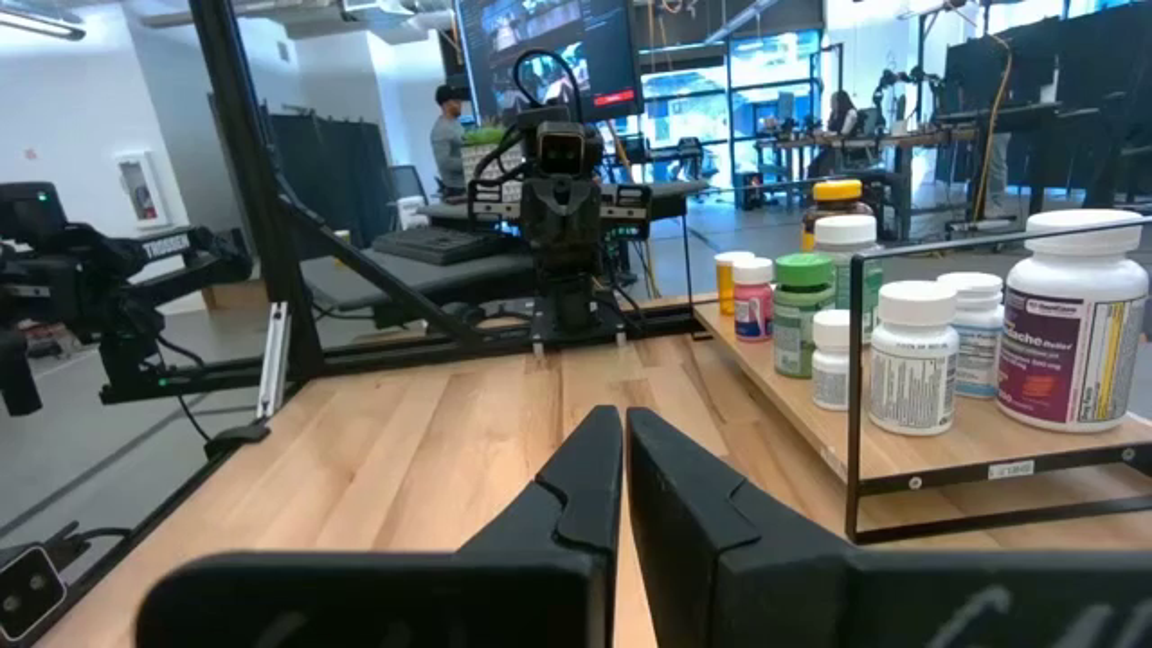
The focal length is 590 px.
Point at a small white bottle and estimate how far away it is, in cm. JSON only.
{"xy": [978, 323], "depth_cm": 39.9}
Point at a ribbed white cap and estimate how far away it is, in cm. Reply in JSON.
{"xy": [918, 303], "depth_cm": 35.8}
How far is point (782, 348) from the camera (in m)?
0.492
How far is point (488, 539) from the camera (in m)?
0.061
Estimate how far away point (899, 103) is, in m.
4.177
